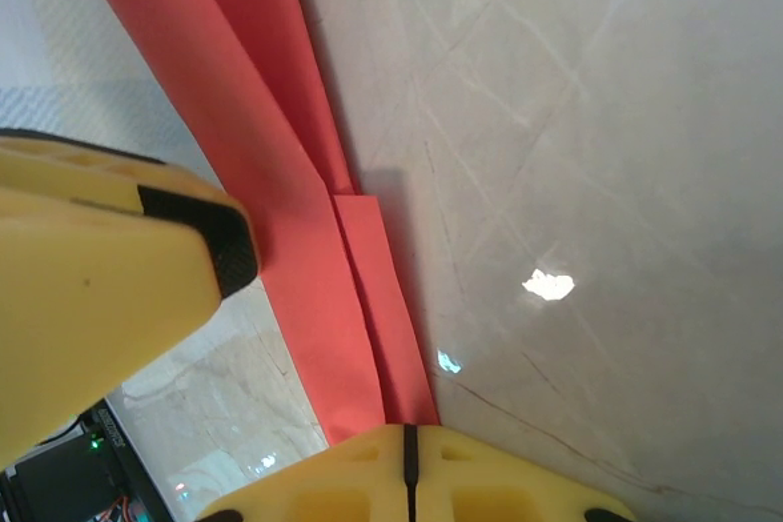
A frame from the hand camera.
Give me the fingertip distance to the red paper @ (297,221).
Options: 9.9 centimeters | 4.6 centimeters | 2.1 centimeters
4.6 centimeters
